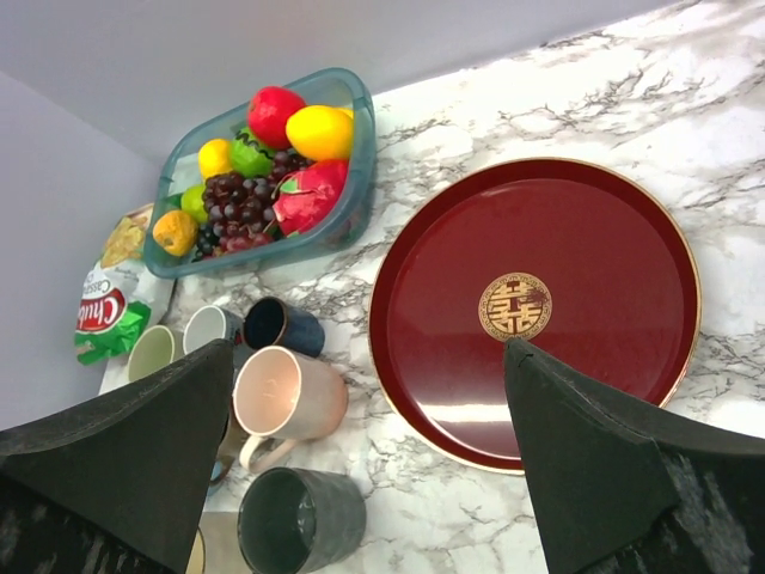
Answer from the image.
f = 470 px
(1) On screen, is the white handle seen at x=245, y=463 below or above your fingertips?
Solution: below
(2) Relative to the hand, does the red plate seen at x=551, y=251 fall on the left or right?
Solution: right
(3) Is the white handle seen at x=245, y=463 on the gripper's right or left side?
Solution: left
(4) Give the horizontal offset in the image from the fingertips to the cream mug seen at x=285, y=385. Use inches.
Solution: 4.1 inches left
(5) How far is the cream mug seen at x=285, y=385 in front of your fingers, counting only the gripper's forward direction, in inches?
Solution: 6.7 inches
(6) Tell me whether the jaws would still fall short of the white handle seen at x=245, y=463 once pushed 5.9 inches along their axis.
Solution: no
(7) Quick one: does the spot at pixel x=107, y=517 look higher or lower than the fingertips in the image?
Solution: lower
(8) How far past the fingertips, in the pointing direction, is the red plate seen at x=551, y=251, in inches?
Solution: 9.3 inches
